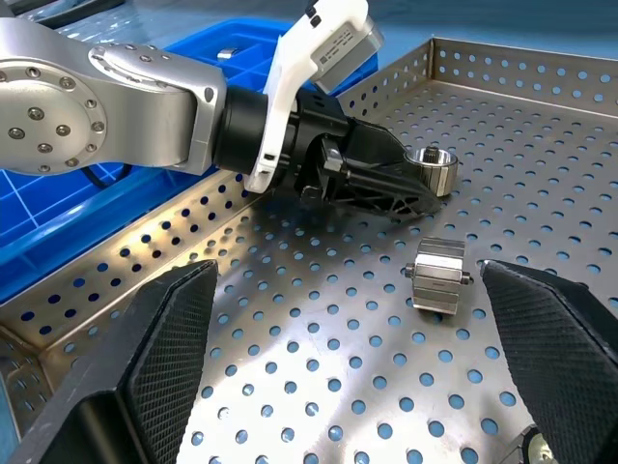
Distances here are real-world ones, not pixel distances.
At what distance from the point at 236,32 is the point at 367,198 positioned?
1.060 ft

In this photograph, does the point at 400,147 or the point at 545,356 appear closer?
the point at 545,356

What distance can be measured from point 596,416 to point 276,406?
136 mm

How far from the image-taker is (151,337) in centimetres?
6.5

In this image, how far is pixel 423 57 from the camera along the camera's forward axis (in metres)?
0.34

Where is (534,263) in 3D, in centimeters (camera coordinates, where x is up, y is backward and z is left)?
(-1.6, -20.1, -12.2)

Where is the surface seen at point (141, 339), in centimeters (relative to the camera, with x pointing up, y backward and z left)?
(-1.8, -6.3, 2.7)

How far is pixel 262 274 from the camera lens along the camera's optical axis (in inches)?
9.08

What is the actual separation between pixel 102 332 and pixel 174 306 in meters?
0.18

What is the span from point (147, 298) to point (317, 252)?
165mm

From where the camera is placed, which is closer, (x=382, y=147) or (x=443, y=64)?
(x=382, y=147)

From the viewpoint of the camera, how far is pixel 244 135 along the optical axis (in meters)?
0.21

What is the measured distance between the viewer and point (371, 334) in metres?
0.19

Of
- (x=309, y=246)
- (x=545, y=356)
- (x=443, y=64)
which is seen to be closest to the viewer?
(x=545, y=356)

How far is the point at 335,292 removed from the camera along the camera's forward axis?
0.694 ft

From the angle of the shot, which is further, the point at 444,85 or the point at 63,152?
the point at 444,85

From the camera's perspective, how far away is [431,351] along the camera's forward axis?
17.9 centimetres

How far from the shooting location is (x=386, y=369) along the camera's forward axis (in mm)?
176

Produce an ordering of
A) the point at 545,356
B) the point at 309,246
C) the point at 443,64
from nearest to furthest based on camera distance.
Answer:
the point at 545,356, the point at 309,246, the point at 443,64

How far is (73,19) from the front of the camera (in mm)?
871

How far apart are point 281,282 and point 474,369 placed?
0.11 metres

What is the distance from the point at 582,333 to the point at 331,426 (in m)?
0.12

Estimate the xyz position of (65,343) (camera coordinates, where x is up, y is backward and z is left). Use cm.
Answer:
(-6.4, -22.0, 13.9)
